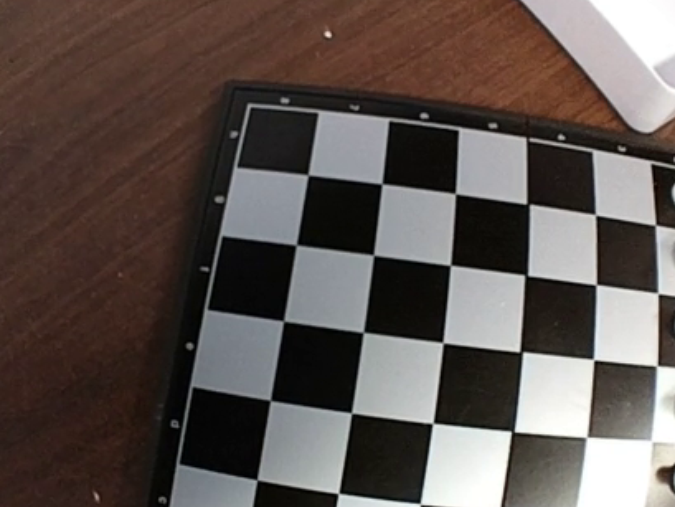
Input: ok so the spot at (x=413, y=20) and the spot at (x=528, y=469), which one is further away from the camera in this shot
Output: spot at (x=413, y=20)
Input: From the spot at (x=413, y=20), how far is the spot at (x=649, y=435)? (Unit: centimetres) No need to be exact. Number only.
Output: 23
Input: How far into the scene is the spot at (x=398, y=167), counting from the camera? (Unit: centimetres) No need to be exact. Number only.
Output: 24
